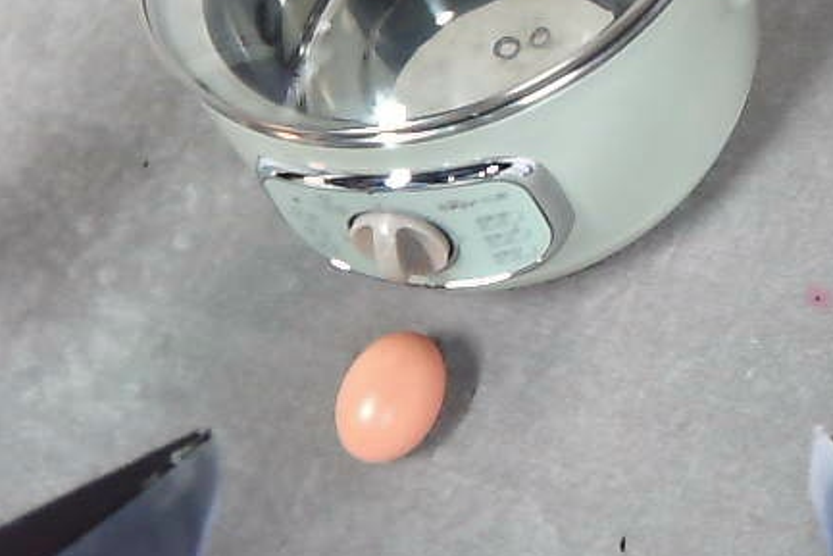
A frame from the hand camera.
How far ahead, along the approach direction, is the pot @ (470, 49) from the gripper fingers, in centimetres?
34.9

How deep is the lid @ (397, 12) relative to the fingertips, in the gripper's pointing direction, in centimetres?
35.8

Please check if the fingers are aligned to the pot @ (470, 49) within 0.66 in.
no

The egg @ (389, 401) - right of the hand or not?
no

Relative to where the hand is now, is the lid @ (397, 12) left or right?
left

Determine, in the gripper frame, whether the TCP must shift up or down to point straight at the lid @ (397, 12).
up

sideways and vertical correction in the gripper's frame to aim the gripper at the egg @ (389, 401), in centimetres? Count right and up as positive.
(-6.0, -10.1)

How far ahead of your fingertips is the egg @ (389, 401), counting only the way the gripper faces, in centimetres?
20.3

